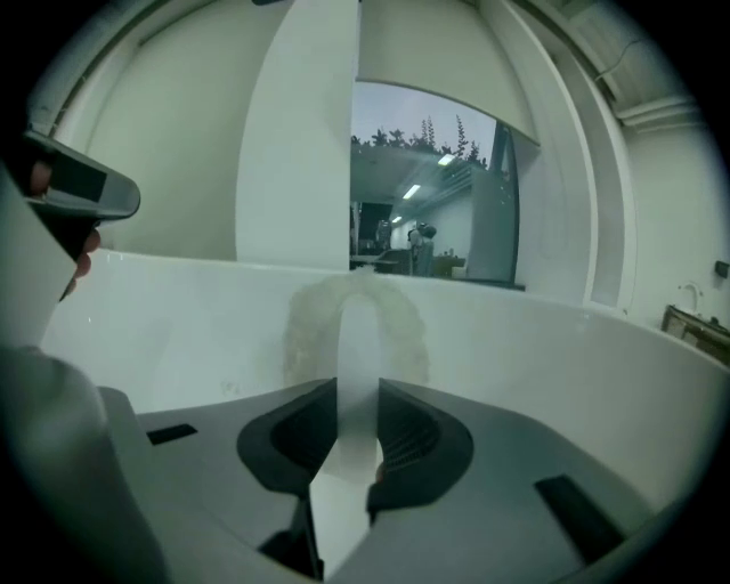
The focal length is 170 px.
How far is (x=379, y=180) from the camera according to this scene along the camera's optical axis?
2.297ft

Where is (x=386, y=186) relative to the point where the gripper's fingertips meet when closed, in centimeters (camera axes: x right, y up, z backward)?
(9.8, 52.0, -58.5)

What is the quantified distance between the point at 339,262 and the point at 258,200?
178 millimetres

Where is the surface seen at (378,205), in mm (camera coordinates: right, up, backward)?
(53, 365, -685)

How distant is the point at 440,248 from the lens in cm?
65.7

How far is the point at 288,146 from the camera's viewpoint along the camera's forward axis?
0.244 metres

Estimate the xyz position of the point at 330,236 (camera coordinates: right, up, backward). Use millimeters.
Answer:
(-60, 94, -284)

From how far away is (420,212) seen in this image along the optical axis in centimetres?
66.6

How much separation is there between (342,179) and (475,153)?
2.918 feet

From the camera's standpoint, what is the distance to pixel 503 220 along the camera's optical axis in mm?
630

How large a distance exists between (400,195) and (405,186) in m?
0.055

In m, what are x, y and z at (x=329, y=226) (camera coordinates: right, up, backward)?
(-0.061, 0.110, -0.276)

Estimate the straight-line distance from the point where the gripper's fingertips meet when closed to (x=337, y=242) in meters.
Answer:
0.234

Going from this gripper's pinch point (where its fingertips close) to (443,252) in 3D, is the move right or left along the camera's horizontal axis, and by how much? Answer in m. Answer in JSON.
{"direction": "right", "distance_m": 0.322}

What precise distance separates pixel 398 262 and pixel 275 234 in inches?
19.21

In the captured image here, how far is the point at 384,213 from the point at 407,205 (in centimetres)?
10.3

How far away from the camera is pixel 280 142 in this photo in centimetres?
24.0

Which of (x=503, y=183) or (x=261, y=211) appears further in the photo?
(x=503, y=183)

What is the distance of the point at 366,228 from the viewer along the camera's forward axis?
0.680 meters

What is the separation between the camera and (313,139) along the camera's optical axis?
24.9 cm

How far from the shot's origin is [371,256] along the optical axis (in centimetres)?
66.4

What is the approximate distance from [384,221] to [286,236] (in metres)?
0.498

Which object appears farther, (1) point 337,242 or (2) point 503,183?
(2) point 503,183

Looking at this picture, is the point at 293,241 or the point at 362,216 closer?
the point at 293,241
